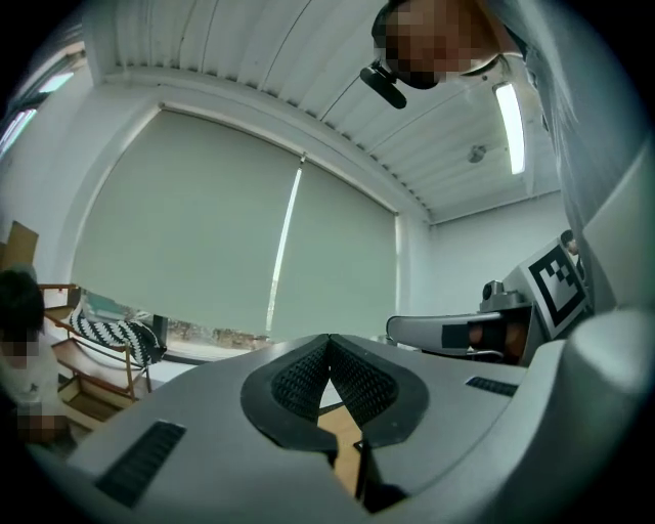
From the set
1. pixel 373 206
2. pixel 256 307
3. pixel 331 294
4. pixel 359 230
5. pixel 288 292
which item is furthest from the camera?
pixel 373 206

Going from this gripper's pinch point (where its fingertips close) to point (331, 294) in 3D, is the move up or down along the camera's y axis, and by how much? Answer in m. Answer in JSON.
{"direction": "down", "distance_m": 0.346}

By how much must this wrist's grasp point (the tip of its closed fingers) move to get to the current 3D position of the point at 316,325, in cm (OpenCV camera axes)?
(-11.7, 65.6, 144.5)

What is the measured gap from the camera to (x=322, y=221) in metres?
1.784

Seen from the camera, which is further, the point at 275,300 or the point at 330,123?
the point at 330,123

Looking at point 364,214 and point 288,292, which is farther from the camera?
point 364,214

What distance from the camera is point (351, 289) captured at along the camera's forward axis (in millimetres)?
1894

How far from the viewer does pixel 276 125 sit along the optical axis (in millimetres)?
1393

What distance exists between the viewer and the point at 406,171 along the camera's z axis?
219.0cm

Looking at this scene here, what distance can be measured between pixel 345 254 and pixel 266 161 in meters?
1.419

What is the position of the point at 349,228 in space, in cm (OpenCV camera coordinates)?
(29.6, -40.1, 201.7)

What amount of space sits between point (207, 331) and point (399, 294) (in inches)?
105.54

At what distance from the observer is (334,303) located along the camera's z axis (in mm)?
1717

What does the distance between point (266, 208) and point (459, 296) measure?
364.2 cm

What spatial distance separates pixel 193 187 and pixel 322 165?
1.516 m

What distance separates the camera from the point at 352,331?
182.0cm

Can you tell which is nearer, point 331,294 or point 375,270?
point 331,294

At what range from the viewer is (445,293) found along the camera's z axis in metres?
2.753

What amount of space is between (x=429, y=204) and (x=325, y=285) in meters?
2.890

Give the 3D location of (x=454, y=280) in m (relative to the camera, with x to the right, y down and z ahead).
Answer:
(2.640, 0.457, 2.656)

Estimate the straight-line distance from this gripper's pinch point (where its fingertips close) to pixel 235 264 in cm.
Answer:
135.3

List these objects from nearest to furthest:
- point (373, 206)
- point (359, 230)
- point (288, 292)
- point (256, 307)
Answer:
1. point (256, 307)
2. point (288, 292)
3. point (359, 230)
4. point (373, 206)

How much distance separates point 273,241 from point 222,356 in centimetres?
120.5

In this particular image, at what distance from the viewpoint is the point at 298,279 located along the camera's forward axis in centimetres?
151.5

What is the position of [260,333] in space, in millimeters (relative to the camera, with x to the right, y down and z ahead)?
(-595, 665, 1244)

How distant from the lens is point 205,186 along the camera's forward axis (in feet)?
3.628

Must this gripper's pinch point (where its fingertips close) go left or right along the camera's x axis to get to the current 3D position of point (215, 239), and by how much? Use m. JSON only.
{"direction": "left", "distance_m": 0.946}
